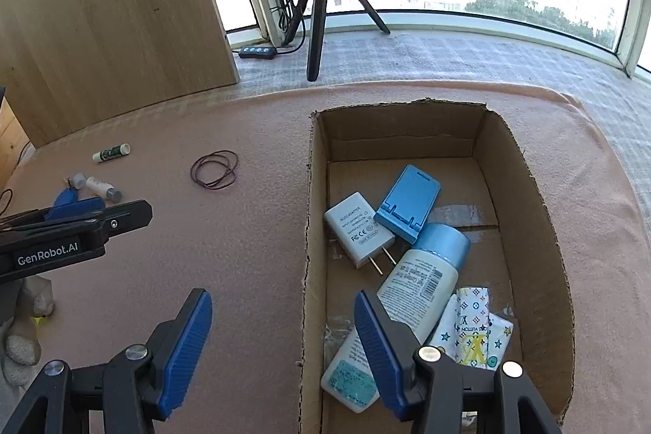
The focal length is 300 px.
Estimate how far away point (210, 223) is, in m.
0.285
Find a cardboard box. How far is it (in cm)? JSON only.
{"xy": [464, 145], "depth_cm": 24.3}
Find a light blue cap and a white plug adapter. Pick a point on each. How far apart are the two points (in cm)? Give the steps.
Light blue cap: at (437, 239), depth ≈ 19.2 cm
White plug adapter: at (362, 236), depth ≈ 21.0 cm
Difference across the image ≈ 5.3 cm
Depth difference = 21.0 − 19.2 = 1.8 cm
Total distance = √(difference across the image² + depth difference²) = √(5.3² + 1.8²) = 5.6 cm
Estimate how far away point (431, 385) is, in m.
0.060
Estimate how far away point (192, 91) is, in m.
0.426
